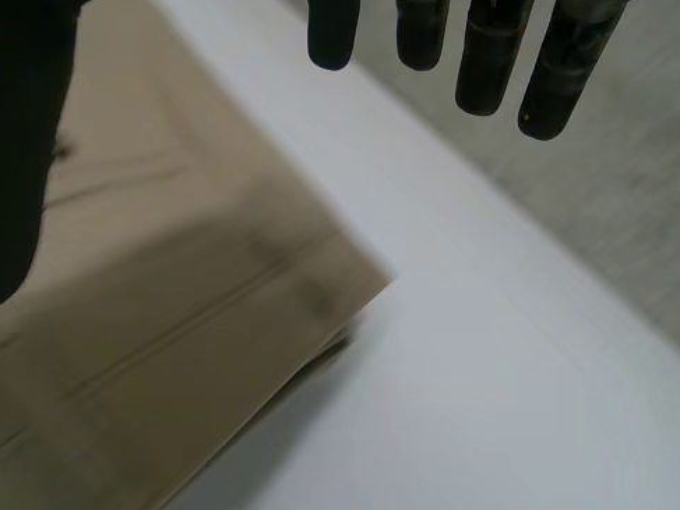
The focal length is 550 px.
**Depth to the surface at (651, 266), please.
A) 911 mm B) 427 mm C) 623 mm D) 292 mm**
C) 623 mm

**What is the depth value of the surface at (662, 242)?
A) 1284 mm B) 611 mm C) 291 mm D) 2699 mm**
B) 611 mm

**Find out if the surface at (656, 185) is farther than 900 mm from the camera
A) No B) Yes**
A) No

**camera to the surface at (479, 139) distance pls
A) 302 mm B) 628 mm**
B) 628 mm

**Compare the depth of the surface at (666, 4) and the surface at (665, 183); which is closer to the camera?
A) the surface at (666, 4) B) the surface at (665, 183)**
A) the surface at (666, 4)

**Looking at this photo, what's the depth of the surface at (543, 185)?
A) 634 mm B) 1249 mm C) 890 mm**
A) 634 mm

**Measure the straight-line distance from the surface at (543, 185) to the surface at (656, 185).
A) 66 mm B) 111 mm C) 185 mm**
B) 111 mm

